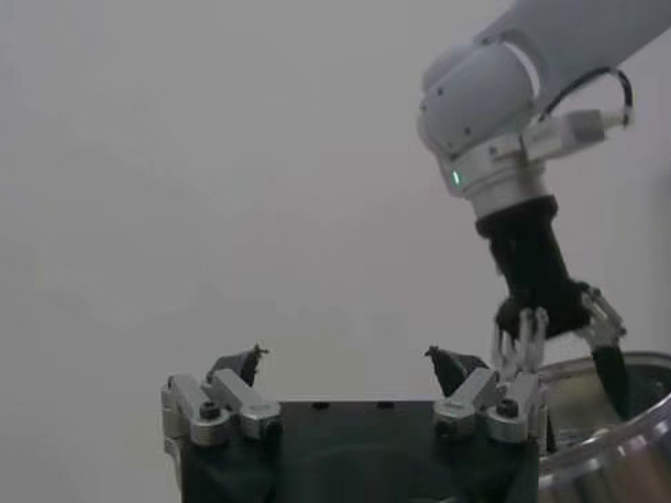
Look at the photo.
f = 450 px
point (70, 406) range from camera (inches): 24.9
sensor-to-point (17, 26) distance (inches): 27.9
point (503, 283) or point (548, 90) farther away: point (503, 283)
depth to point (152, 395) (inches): 25.8
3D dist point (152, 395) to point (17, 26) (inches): 24.8
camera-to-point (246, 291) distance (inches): 27.9
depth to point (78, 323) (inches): 25.7
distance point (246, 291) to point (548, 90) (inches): 19.8
